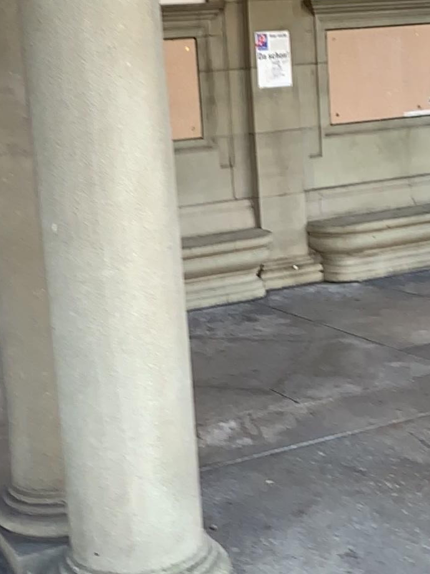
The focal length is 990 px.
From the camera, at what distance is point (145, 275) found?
281 centimetres

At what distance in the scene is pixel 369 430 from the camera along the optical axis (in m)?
4.61

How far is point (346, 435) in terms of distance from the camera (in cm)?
457

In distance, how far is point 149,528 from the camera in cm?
293

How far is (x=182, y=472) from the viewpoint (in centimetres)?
299

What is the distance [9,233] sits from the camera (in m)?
3.33

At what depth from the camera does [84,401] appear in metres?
2.84

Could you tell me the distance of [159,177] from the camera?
2807 mm

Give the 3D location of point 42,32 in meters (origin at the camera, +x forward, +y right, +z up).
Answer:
(2.65, -0.47, 0.69)

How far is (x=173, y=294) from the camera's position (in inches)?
115
